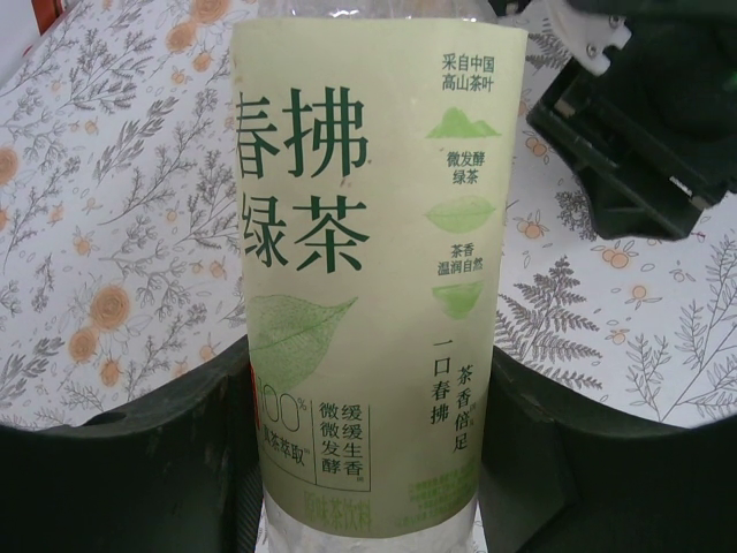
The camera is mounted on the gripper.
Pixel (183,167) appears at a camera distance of 16 inches.
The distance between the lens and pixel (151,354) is 15 inches.
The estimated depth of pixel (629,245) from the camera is 12 inches.
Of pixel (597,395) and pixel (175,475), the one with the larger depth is pixel (597,395).
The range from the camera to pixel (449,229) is 3 inches.
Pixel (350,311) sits 3 inches from the camera.
